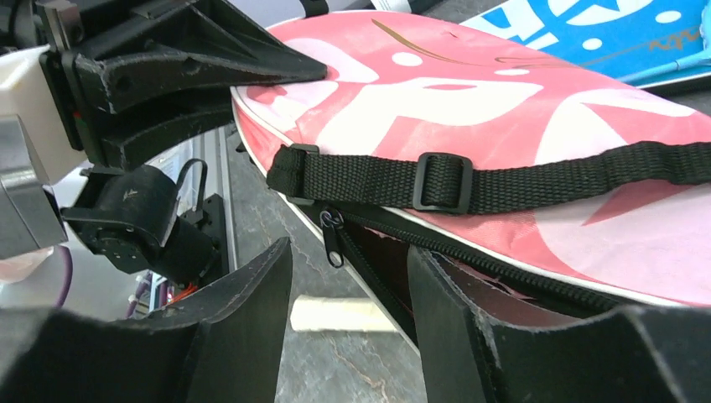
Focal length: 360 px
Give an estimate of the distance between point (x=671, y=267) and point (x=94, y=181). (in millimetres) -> 390
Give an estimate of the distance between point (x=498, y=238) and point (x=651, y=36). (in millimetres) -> 336
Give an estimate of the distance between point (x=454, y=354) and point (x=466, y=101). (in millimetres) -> 110
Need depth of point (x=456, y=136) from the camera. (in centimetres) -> 14.2
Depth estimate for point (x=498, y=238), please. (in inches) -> 4.8
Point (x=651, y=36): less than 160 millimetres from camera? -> No.
